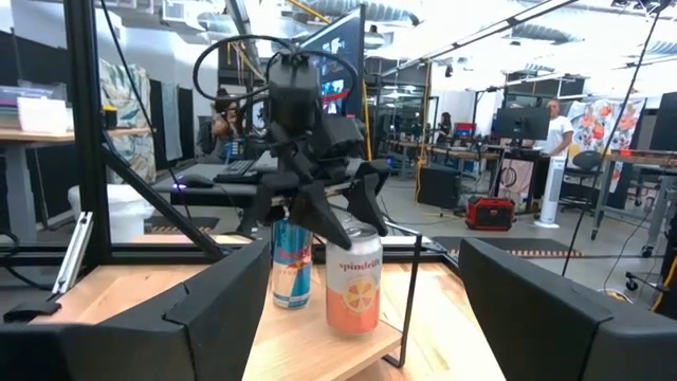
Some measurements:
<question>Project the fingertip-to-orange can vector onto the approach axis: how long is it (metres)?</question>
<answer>0.233 m.</answer>
